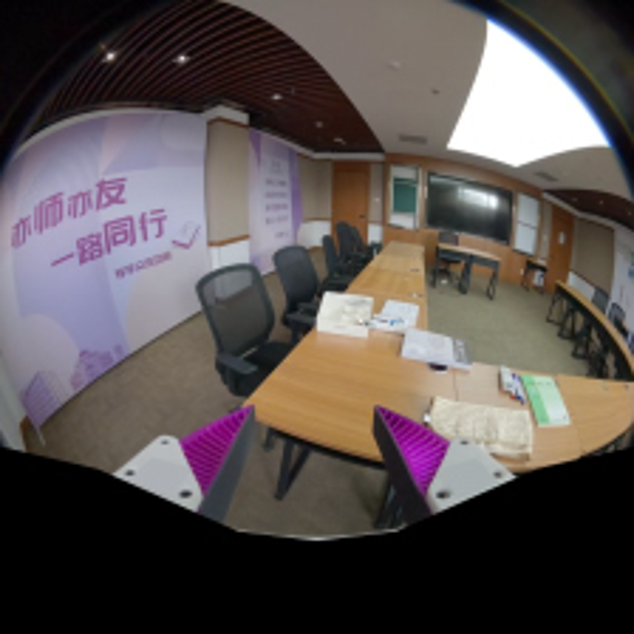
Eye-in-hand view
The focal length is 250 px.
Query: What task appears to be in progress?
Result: The gripper is held open near a table bearing a cloth and papers, possibly in preparation for handling an item, although the specific task is not clear.
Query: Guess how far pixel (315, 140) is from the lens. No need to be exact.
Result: 4.0 m
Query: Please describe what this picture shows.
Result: A wide-angle view shows a meeting room or classroom with wooden tables, black office chairs, purple banners bearing Chinese text, and a large dark screen on the far wall, with two gripper fingers in the foreground.
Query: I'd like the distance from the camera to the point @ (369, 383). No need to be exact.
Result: 0.7 m
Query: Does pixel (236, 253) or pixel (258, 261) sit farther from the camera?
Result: pixel (258, 261)
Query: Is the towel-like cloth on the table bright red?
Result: No, the cloth on the table is cream or beige rather than bright red.
